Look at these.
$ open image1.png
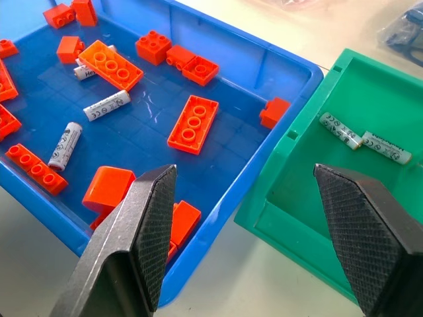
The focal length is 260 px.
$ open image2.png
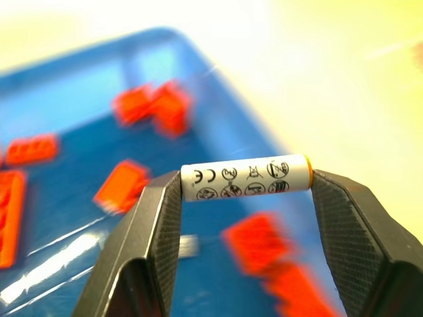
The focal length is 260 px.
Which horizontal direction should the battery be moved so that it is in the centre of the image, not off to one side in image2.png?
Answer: Left.
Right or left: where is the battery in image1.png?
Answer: Left.
